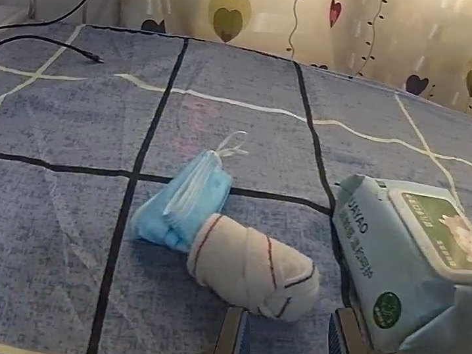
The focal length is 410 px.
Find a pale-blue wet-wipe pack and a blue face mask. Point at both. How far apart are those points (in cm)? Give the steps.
Pale-blue wet-wipe pack: at (432, 288), depth ~ 22.6 cm
Blue face mask: at (169, 220), depth ~ 24.3 cm
Difference across the image ~ 16.4 cm
Depth difference = 24.3 - 22.6 = 1.7 cm
Total distance = sqrt(difference across the image**2 + depth difference**2) = sqrt(16.4**2 + 1.7**2) = 16.5 cm
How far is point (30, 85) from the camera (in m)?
0.35
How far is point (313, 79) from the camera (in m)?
0.52
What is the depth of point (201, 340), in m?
0.23
